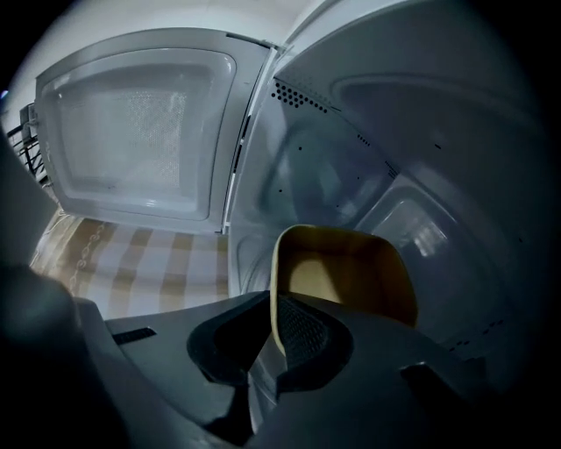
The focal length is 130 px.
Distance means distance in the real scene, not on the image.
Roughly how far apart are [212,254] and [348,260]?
7.67 inches

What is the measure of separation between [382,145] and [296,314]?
0.228 m

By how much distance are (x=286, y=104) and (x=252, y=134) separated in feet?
0.142

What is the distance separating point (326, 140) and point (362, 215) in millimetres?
188

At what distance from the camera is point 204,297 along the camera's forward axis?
15.2cm

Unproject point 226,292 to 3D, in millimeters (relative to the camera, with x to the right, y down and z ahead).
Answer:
(-74, 96, 169)

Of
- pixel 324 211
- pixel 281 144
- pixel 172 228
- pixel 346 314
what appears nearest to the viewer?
pixel 346 314

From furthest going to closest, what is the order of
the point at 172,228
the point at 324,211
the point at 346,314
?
the point at 324,211 > the point at 172,228 > the point at 346,314

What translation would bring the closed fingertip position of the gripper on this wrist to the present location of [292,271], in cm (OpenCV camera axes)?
(2.2, -0.3, 3.1)

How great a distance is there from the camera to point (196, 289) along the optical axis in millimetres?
153

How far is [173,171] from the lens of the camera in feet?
0.414

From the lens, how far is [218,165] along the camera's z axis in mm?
134

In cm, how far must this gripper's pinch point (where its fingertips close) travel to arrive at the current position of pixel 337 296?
8.2

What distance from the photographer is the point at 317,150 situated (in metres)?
0.149

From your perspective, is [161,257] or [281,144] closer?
[281,144]

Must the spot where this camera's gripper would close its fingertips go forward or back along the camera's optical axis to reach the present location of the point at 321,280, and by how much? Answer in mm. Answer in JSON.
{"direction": "forward", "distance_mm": 31}

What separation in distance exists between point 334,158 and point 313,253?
0.129 metres

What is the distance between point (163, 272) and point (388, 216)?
39.7cm

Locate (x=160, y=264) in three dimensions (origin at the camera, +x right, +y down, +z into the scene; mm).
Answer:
(-167, 56, 147)

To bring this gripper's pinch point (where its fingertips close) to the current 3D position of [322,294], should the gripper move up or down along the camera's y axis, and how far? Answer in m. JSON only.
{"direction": "down", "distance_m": 0.023}

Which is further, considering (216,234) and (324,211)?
(324,211)

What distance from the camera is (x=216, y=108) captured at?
0.092 m

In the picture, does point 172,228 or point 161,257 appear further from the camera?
point 172,228

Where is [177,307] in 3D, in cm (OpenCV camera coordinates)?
(-12.8, 10.5, 12.8)

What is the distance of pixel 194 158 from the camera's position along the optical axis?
12.2 cm

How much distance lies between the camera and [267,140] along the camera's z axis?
0.124 m

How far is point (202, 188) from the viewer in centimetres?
14.9
